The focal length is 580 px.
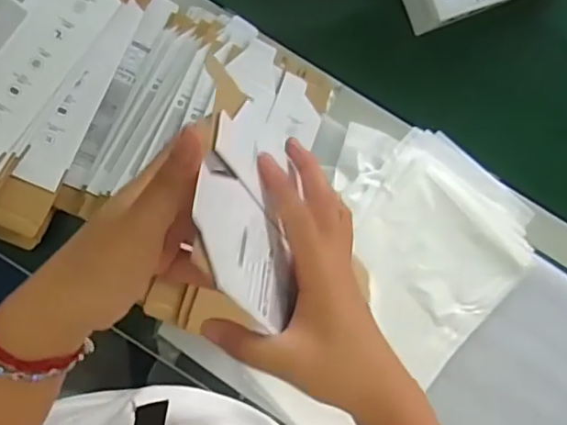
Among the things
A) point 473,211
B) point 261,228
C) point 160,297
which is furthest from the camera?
point 473,211

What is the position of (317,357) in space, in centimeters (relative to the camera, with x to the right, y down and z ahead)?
(1.9, 8.1, 33.2)

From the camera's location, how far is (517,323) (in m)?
0.602

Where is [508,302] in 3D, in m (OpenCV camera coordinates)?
(0.225, 0.089, 0.599)

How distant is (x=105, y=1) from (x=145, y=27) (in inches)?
2.35

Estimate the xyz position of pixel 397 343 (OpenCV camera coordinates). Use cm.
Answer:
(11.2, 12.8, 58.4)

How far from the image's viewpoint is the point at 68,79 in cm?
53.1

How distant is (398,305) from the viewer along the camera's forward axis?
58.5cm

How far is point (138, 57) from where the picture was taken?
56.9cm

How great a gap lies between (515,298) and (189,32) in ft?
1.388

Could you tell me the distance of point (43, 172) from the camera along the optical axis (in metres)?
0.523

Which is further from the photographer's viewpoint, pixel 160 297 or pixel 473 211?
pixel 473 211

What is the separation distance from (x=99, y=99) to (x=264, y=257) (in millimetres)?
305

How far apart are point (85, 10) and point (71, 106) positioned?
9.1cm

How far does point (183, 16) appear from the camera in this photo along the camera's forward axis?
57.6cm

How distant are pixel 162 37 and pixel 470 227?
36.5 centimetres

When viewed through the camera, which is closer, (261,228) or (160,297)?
(261,228)

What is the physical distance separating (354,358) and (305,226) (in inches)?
3.15

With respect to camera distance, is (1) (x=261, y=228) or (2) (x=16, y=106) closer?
(1) (x=261, y=228)

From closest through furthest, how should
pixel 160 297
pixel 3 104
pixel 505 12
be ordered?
pixel 3 104
pixel 160 297
pixel 505 12

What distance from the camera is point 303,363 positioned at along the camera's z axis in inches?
13.01

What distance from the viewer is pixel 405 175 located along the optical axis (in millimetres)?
597

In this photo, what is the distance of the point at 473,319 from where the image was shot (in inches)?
23.29
